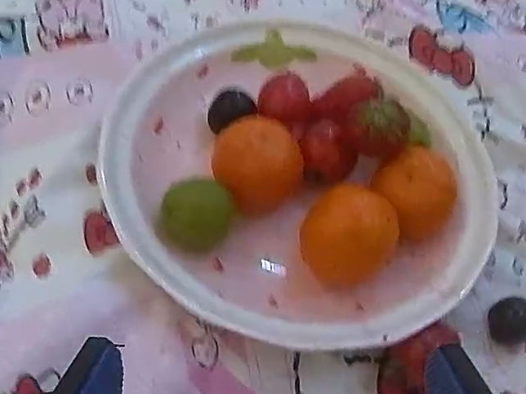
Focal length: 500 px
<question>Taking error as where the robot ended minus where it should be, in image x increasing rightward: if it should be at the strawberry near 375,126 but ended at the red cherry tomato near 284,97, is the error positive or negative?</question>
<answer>negative</answer>
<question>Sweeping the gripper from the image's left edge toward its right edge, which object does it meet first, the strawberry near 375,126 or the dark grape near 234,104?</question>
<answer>the dark grape</answer>
